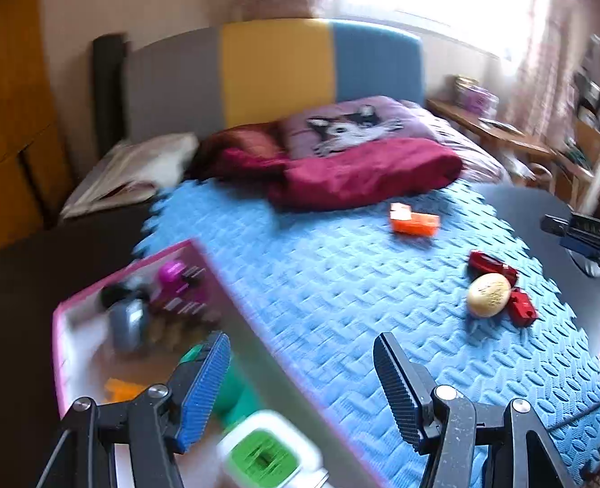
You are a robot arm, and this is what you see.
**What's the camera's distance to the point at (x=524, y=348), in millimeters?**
roughly 209 mm

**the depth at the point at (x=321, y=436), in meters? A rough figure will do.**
roughly 0.16 m

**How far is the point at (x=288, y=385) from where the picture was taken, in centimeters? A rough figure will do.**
roughly 18 cm

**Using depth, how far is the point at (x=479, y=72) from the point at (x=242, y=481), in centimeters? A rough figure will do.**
roughly 184 cm

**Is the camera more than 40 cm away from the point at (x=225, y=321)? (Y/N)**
N

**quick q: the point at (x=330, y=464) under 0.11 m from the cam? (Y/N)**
N

